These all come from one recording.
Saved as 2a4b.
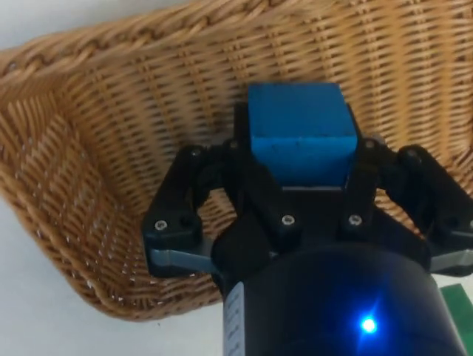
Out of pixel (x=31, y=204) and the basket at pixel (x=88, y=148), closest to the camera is pixel (x=31, y=204).
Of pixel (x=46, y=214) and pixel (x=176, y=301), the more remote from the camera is pixel (x=176, y=301).
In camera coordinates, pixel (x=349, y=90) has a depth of 26.6 cm.
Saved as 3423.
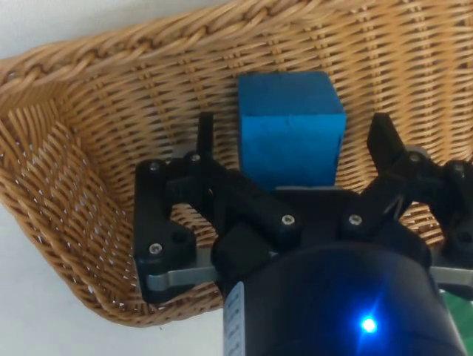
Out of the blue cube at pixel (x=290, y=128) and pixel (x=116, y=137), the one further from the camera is pixel (x=116, y=137).
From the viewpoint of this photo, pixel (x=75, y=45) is 19.0 cm away.
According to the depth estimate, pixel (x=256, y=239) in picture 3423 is 14.1 cm from the camera.
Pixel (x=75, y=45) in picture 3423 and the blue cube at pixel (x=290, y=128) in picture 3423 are 10.1 cm apart.
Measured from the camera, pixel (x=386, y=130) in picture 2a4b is 28.6 cm away.
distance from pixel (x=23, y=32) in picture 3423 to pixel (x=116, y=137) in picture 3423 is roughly 7.3 cm
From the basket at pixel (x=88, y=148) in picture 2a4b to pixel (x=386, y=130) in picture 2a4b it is 18.6 cm.
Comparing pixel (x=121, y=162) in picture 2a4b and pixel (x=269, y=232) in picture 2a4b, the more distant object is pixel (x=121, y=162) in picture 2a4b.
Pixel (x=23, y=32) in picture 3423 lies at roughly 23.4 cm from the camera.
